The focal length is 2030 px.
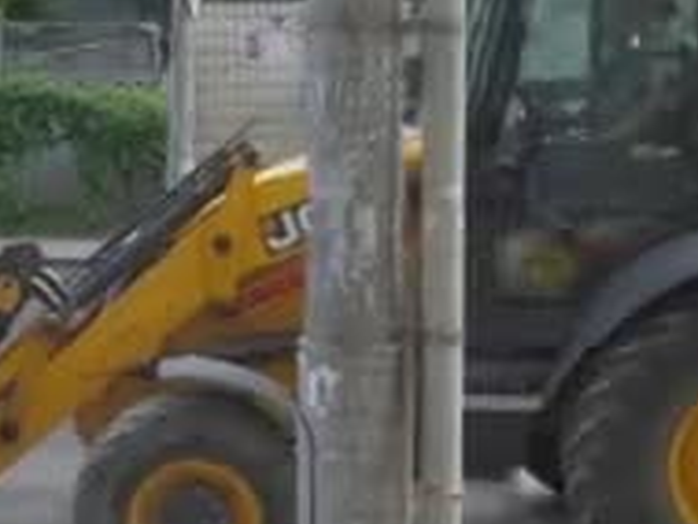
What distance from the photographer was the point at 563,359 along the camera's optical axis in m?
7.53

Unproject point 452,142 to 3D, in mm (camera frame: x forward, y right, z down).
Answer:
(5202, 260, -305)

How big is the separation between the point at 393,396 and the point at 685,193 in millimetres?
2668

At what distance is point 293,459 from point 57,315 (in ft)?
3.69

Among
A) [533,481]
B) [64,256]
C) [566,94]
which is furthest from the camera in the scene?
[64,256]

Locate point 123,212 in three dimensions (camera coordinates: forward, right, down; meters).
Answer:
(23.34, -2.60, -0.57)

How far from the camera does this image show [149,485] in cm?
717

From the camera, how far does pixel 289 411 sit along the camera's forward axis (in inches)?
288

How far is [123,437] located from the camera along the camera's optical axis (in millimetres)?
7221

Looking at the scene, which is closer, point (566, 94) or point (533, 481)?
point (566, 94)

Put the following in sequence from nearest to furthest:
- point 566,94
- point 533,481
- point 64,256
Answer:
point 566,94 < point 533,481 < point 64,256

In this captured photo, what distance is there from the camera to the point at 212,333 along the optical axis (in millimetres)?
7670

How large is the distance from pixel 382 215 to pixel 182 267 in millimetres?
2501

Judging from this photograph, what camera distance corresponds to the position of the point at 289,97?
86.1ft

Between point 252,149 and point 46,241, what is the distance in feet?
47.6

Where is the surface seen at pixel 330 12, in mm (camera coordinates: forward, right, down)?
(5123, -47, -627)

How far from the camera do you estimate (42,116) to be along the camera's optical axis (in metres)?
23.5

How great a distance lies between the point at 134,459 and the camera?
7.17m

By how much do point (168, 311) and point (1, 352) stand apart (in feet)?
2.18

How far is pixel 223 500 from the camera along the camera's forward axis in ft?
23.6

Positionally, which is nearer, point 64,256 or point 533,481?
point 533,481

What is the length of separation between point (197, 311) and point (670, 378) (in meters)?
1.73

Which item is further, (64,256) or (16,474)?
(64,256)
